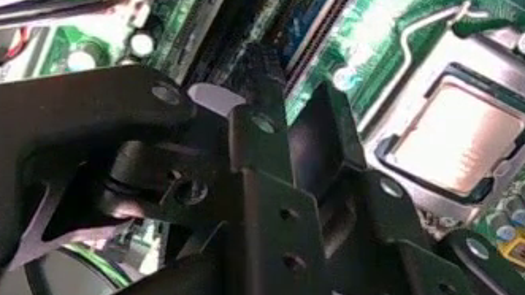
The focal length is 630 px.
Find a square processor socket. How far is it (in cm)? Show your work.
Position in the image: (462, 135)
Edges: (432, 184), (485, 94)
Apparent span = √((485 - 432)² + (184 - 94)²) = 104 px
Actual span ≈ 3.2 cm
Depth = focal length · actual span / apparent span = 630 · 3.2 / 104 = 19.4 cm
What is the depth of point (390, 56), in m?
0.178
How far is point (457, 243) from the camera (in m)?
0.122
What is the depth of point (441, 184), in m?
0.193
